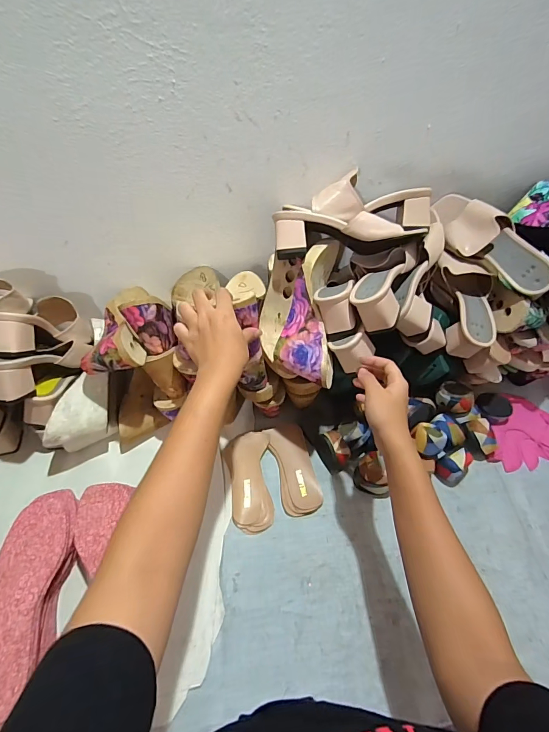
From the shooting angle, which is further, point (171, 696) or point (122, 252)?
point (122, 252)

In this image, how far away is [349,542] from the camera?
0.585 m

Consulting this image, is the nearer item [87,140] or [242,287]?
[87,140]

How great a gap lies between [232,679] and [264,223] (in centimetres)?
66.6

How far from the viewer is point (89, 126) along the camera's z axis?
48.9 centimetres

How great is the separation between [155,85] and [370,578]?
0.732 m

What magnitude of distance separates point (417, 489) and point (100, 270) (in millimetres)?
618

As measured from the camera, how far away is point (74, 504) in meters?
0.548

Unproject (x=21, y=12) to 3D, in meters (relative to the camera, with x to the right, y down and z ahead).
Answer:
(-0.268, -0.375, 0.396)

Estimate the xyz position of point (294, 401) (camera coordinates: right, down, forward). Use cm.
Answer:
(3.7, 6.4, 67.3)

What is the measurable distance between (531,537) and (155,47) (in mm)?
855

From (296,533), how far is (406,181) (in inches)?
23.48

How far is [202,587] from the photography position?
0.536 m

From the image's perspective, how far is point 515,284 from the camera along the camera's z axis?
0.571m

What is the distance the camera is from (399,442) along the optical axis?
1.365 feet

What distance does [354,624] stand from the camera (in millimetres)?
518

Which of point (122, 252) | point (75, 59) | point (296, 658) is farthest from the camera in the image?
point (122, 252)

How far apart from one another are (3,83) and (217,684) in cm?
78.1

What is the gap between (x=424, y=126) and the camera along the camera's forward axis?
0.556m

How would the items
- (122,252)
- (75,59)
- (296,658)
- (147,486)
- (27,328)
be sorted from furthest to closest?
1. (122,252)
2. (27,328)
3. (296,658)
4. (75,59)
5. (147,486)

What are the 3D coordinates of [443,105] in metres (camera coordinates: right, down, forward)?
(0.247, -0.381, 0.544)

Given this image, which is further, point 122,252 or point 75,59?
point 122,252

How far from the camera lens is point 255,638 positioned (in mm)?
506
